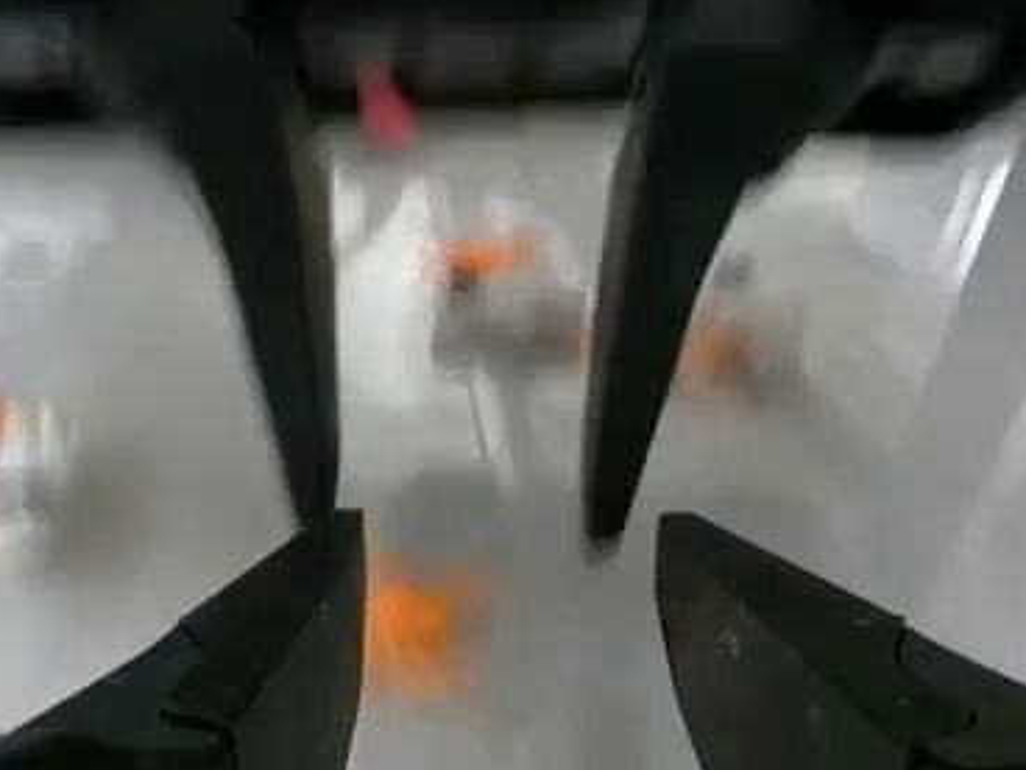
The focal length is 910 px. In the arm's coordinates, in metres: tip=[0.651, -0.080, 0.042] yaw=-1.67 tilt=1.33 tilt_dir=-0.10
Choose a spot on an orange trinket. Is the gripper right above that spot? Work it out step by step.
Orange trinket: pixel (411, 623)
Going straight down, the gripper lands at: (504, 719)
Gap right in the picture: about -0.014 m
Gap up in the picture: about 0.017 m
Picture right, in the arm's axes = (cos(yaw), sin(yaw)) = (cos(-1.67), sin(-1.67)) = (-0.099, -0.995)
Picture up, in the arm's axes = (-sin(yaw), cos(yaw)) = (0.995, -0.099)
Move = gap right * picture right + gap up * picture up = -0.014 * (-0.099, -0.995) + 0.017 * (0.995, -0.099) = (0.018, 0.012) m
Target = tip + move = (0.651, -0.080) + (0.018, 0.012) = (0.669, -0.068) m
Distance to move = sqrt(0.018^2 + 0.012^2) = 0.022 m
Lined up (within 0.02 m)? 0.022 >= 0.02, so no
